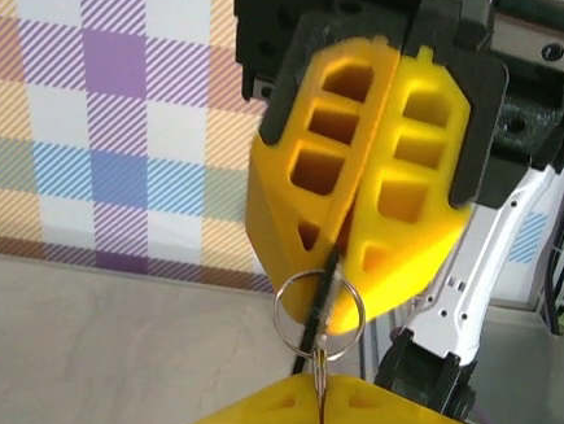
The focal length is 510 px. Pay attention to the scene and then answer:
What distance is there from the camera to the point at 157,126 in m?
0.765

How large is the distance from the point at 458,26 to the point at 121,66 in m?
0.687

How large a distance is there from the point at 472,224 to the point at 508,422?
0.299 metres

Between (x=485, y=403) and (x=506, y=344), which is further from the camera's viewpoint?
(x=506, y=344)

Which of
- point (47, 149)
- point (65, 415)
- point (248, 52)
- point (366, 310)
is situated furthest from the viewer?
point (47, 149)

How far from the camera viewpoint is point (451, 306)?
17.47 inches

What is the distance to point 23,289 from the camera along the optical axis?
0.733 m

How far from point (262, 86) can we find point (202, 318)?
0.577 m

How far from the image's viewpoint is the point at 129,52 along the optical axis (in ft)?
2.371

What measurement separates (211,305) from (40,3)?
0.475 metres

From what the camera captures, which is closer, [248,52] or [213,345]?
[248,52]

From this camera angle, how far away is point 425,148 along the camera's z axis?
114 mm

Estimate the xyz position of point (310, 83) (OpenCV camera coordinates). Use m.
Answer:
(0.007, -0.029, 0.116)

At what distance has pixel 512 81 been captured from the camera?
0.149m

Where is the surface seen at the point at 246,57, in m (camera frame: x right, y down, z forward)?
(-0.011, -0.049, 0.163)

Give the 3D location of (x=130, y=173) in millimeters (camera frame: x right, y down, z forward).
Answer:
(-233, -60, 801)

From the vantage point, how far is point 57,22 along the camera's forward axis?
2.346 ft

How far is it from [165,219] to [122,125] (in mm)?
161

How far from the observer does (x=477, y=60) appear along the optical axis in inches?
4.64

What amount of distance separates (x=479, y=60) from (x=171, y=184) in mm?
718

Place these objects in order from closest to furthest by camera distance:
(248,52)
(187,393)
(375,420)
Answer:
(375,420) < (248,52) < (187,393)

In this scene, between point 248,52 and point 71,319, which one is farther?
point 71,319

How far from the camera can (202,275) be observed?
0.866 meters
